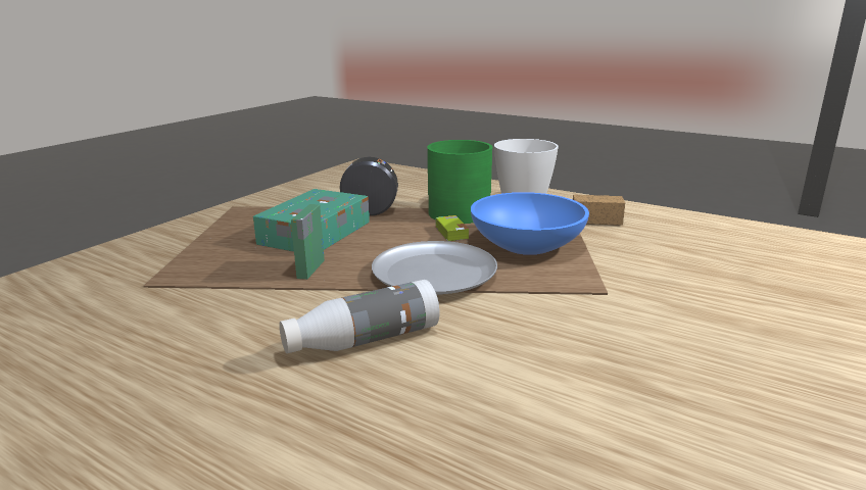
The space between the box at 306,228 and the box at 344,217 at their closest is 1.4 centimeters.
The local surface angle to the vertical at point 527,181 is 11 degrees.
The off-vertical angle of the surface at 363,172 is 0 degrees.
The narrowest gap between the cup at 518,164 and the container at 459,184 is 1.1 centimeters.
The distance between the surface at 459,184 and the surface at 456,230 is 7.9 centimeters.
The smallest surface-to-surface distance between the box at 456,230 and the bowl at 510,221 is 1.7 centimeters.
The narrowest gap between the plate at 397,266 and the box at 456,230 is 3.3 centimeters.
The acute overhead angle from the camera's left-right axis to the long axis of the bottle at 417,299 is 27 degrees.
